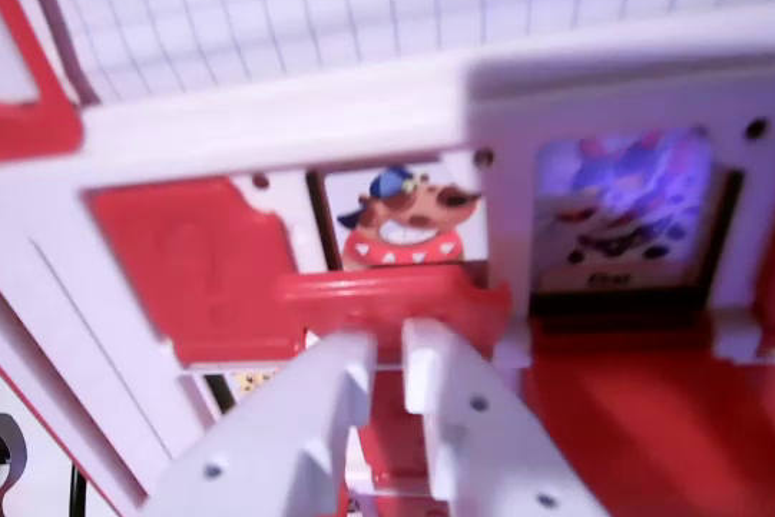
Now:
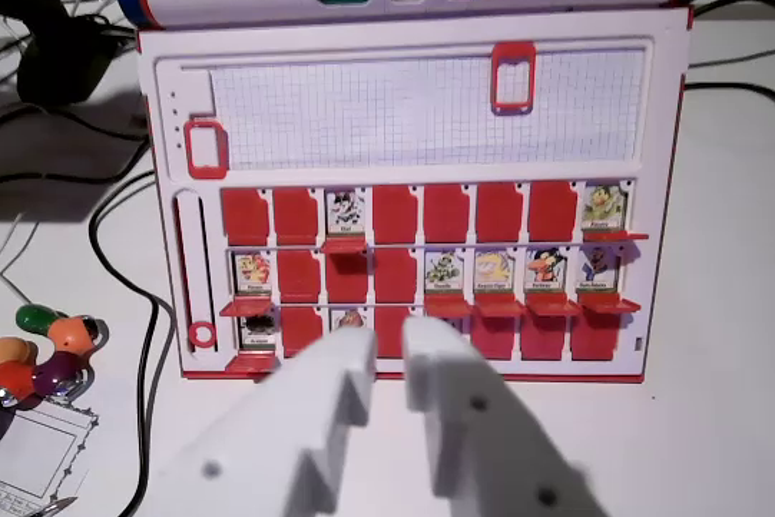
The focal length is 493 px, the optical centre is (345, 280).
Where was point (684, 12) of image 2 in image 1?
out of view
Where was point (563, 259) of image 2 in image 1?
out of view
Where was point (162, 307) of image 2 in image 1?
hidden
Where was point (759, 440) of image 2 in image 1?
out of view
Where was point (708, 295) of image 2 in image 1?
out of view
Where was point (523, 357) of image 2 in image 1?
out of view
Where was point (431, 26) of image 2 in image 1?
out of view
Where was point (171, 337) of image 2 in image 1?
hidden
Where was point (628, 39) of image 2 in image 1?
out of view
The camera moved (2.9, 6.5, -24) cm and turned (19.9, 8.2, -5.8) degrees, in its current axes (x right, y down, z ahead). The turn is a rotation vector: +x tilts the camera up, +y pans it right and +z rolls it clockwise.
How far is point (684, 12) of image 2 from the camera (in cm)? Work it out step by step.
In image 1: out of view, so can't triangulate
Depth by eye: about 26.8 cm
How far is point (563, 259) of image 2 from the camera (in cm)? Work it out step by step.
In image 1: out of view, so can't triangulate
Depth by eye: about 31.0 cm
